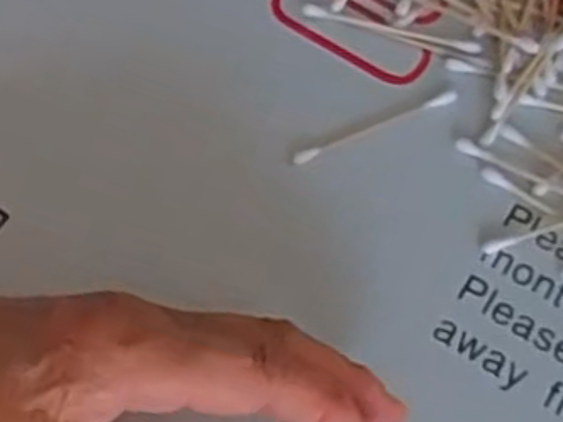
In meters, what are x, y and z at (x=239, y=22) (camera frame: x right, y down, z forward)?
(-0.017, -0.077, 0.419)

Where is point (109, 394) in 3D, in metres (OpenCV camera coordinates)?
(-0.045, 0.048, 0.262)

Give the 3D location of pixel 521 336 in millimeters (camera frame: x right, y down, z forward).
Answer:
(84, 44, 367)

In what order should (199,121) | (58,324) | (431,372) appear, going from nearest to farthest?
1. (58,324)
2. (431,372)
3. (199,121)

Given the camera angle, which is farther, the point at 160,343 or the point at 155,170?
the point at 155,170

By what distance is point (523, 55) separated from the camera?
0.415 m

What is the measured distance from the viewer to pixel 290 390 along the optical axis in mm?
282

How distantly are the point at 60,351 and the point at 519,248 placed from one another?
0.624 feet

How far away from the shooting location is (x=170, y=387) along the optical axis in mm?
269

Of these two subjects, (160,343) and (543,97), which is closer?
(160,343)

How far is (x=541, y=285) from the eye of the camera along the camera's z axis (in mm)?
378

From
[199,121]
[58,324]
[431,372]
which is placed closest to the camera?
[58,324]

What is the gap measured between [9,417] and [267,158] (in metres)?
0.169

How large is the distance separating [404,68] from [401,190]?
5.7cm

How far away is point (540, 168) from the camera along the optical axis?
398 millimetres

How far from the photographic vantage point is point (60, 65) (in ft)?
1.300

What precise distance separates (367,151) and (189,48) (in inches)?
3.25

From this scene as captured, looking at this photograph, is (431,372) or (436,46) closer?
(431,372)

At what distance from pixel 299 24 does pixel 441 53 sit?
0.191ft

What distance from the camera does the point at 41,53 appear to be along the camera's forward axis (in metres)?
0.399

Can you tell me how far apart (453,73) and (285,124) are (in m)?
0.073

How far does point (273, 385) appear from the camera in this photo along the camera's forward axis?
28.0 centimetres

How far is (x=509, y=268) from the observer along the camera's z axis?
38.0 centimetres
